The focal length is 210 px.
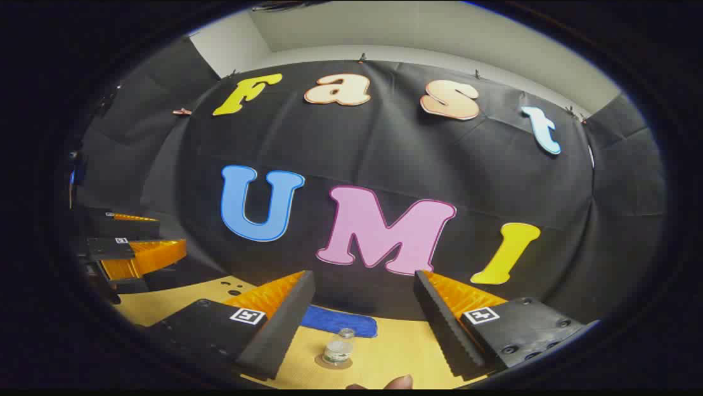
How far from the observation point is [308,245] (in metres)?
0.70

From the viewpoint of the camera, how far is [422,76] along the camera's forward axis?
76.5cm

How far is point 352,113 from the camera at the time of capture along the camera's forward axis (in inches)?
29.04

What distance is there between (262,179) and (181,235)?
0.47 metres

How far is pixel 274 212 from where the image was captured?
0.70 metres

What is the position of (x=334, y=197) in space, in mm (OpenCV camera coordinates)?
(-56, -5, 685)

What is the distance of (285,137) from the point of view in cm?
75.2

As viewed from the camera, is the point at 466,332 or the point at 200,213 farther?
the point at 200,213

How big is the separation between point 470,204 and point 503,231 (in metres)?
0.19

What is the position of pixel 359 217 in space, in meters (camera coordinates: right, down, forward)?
(0.027, 0.069, 0.669)

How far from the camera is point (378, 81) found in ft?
2.54

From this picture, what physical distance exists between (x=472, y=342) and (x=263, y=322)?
0.09 meters

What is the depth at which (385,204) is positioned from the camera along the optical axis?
0.67 metres

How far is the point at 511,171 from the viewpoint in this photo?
25.10 inches

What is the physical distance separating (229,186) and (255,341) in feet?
2.64

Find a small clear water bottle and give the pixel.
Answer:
[340, 348]

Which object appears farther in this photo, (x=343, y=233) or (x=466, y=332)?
(x=343, y=233)
